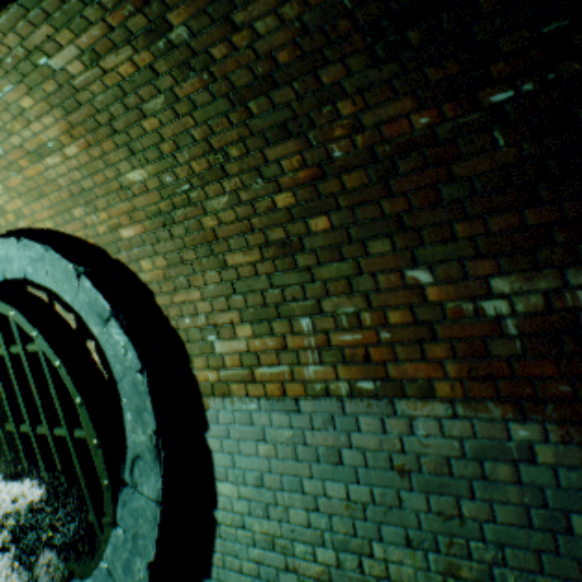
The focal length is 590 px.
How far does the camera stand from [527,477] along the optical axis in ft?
10.0

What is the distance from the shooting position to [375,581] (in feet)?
11.9

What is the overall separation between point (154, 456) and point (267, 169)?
7.11 ft

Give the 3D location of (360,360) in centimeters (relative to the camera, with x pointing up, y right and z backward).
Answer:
(-35, 35, -348)

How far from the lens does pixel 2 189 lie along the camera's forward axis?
4673mm

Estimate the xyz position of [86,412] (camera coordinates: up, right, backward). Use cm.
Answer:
(-86, -151, -433)

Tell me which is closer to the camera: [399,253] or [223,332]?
[399,253]

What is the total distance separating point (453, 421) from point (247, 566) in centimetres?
184

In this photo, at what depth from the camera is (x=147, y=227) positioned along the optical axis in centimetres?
415

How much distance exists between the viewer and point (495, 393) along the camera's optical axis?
121 inches

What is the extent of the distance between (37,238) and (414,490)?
3.35m

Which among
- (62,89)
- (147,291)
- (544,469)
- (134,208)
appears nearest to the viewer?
(544,469)

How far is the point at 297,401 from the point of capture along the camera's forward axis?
379 cm

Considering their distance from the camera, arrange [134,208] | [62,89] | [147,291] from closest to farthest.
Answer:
1. [62,89]
2. [134,208]
3. [147,291]

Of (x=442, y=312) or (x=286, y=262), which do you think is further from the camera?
(x=286, y=262)

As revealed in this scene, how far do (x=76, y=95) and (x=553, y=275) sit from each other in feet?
9.19

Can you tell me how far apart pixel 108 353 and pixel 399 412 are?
7.13 ft

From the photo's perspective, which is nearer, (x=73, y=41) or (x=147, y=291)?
(x=73, y=41)

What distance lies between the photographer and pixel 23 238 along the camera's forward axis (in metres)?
4.75

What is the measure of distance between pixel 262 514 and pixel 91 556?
1927 mm

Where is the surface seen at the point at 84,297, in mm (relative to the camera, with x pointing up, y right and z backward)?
(-46, -1606, -4464)

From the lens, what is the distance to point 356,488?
362 cm

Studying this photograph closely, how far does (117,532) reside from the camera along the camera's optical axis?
4565mm
